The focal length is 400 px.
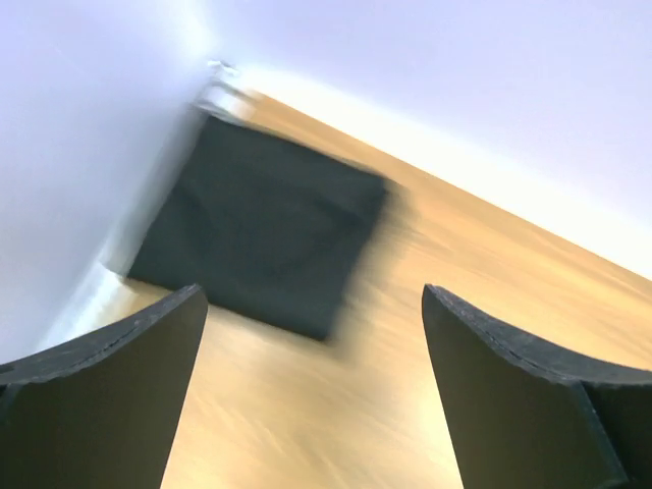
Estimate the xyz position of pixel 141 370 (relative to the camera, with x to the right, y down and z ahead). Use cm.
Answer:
(-4.8, 3.0, 10.0)

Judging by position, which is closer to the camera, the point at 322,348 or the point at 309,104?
the point at 322,348

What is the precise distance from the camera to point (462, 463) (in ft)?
0.365

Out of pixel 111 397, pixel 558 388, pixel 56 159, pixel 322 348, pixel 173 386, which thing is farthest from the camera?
pixel 322 348

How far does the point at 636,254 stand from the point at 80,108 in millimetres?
577

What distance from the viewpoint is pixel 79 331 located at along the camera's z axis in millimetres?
387

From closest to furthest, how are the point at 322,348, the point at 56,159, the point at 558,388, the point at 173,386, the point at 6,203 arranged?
1. the point at 558,388
2. the point at 173,386
3. the point at 6,203
4. the point at 56,159
5. the point at 322,348

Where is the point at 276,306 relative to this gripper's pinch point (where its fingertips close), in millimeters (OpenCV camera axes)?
(-47, 40, 256)

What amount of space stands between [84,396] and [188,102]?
45.0cm

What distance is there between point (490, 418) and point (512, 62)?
0.295 metres

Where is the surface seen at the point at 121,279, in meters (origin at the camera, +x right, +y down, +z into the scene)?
(-0.210, 0.030, 0.402)

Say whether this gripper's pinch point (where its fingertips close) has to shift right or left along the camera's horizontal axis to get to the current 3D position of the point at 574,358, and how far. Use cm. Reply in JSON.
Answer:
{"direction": "right", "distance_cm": 5.6}

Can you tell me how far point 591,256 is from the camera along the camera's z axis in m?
0.455

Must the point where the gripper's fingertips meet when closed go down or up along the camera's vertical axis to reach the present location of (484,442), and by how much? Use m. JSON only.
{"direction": "down", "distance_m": 0.030}

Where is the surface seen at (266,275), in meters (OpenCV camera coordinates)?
(-0.065, 0.026, 0.413)

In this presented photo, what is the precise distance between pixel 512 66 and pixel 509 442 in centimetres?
30.4

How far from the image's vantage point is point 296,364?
39.4 centimetres

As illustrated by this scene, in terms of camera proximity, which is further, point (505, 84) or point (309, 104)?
point (309, 104)

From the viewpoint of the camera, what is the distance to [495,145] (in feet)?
1.287

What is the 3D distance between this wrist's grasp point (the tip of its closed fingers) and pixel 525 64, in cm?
26.3

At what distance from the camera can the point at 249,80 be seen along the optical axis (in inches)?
18.61

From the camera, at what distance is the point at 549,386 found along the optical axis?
0.218ft

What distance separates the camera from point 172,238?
41.6 centimetres

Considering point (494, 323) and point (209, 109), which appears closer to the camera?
point (494, 323)

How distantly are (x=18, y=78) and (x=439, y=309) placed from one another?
30.9 centimetres

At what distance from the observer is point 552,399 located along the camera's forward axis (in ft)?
0.216

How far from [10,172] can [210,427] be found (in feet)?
0.878
